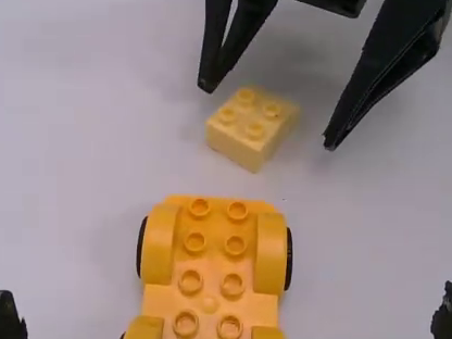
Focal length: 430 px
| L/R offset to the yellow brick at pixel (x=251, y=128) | Right 14 millimeters. |
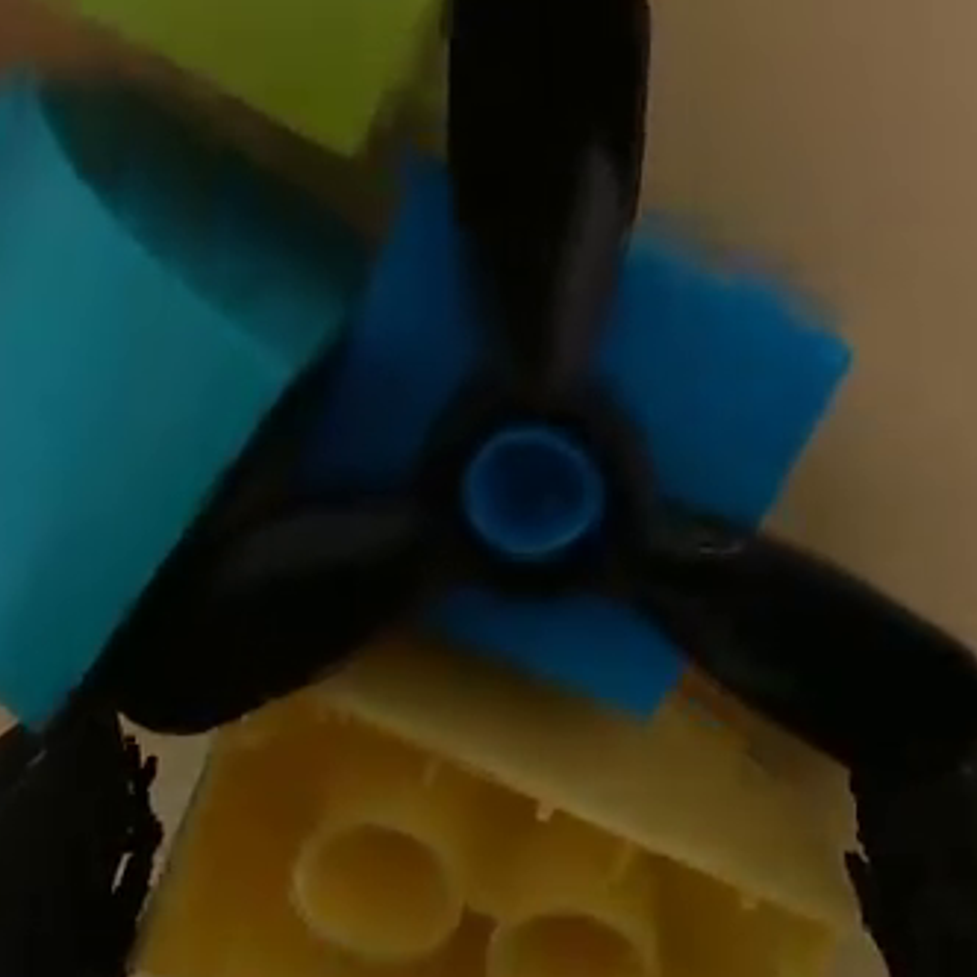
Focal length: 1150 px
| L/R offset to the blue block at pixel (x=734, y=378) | Right 16 millimeters. |
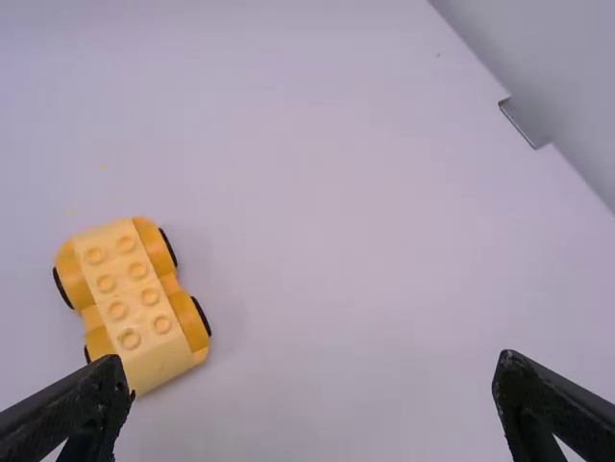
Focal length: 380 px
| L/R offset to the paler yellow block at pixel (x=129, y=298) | Left 90 millimeters. |
